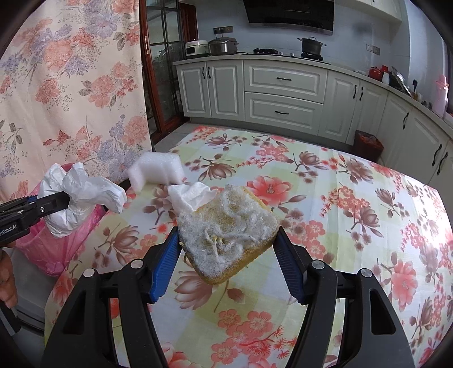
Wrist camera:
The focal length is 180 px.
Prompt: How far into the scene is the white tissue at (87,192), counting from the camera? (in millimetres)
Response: About 114 millimetres from the camera.

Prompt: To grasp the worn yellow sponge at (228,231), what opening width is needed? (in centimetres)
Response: Approximately 6 centimetres.

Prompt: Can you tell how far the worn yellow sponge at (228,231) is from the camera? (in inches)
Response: Around 4 inches.

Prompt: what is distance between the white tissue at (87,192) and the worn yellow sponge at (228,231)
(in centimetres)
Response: Around 12 centimetres.

